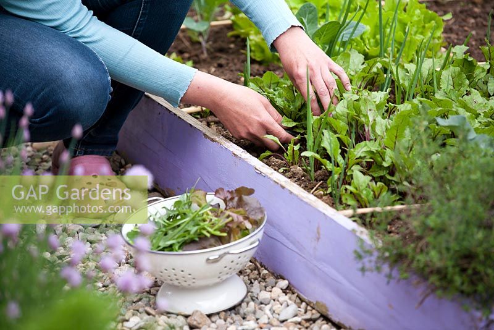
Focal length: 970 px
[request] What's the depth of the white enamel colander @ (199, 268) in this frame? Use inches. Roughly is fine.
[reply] Roughly 62 inches from the viewpoint.
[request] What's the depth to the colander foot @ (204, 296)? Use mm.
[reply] 1651 millimeters, roughly.
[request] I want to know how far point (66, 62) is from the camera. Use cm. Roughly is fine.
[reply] Around 175 centimeters.
